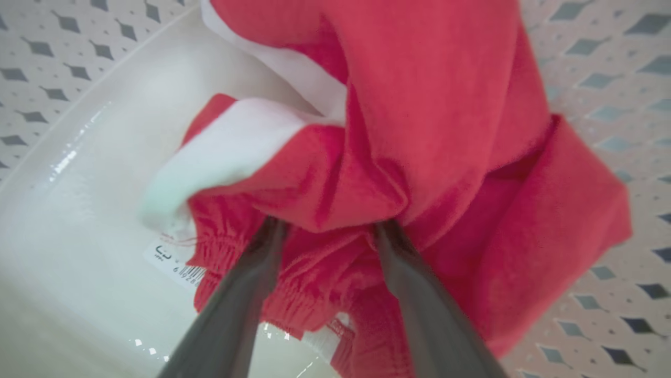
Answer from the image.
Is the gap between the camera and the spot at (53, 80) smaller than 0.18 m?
yes

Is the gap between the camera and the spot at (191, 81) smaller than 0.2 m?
yes

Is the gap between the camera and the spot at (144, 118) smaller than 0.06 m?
no

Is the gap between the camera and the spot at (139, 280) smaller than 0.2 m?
yes

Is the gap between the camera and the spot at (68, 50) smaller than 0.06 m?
no

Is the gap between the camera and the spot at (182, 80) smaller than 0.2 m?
yes

